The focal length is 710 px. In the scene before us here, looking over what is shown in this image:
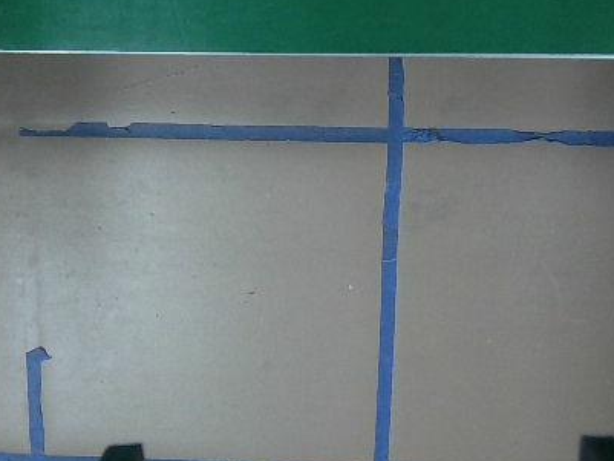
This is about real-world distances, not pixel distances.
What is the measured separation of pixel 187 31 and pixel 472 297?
0.845ft

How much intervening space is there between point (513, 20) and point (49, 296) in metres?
0.352

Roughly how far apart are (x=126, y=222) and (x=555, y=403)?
0.322m

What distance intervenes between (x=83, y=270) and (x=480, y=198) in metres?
0.275

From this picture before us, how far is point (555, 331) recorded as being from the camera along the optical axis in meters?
0.489

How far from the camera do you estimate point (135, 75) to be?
0.462m

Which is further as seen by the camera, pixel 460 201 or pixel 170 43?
pixel 460 201

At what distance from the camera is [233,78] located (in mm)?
461

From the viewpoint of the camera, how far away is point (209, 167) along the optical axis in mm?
473

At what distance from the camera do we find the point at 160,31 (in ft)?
1.253

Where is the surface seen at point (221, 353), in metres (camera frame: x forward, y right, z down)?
(0.500, -0.060, 0.085)

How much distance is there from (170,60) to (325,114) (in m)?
0.107

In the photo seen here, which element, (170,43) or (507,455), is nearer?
(170,43)

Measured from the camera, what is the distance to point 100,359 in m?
0.504

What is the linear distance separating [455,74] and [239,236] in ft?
0.587

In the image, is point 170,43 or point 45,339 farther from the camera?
point 45,339

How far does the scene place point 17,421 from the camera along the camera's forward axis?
51.6 centimetres

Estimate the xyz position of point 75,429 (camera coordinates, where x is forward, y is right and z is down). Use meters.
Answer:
(0.515, -0.166, 0.143)

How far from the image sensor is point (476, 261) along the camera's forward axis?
1.576 ft

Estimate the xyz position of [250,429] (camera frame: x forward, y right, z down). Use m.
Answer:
(0.511, -0.040, 0.141)

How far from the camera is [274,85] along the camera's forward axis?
0.461m
